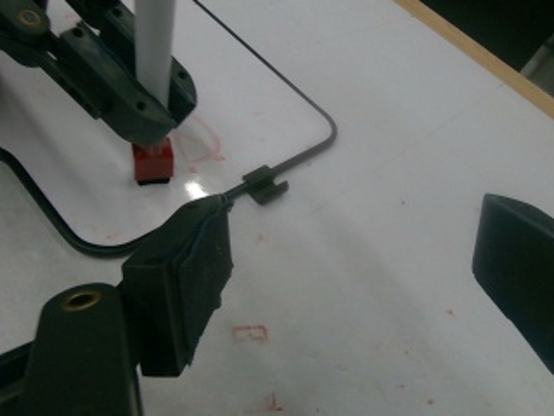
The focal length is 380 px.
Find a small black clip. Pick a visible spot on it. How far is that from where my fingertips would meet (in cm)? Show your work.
Where the fingertips would meet: at (352, 229), depth ≈ 11.2 cm
Small black clip: at (264, 189), depth ≈ 19.5 cm
Ahead = object depth − fingertip depth = 19.5 − 11.2 = 8.3 cm
Right of the fingertips ≈ -3.9 cm
Down from the fingertips ≈ -1.6 cm
Distance = √(ahead² + right² + down²) = √(8.3² + (-3.9)² + (-1.6)²) = 9.3 cm
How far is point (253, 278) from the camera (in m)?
0.168
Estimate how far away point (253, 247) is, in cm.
17.7
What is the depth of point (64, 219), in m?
0.155
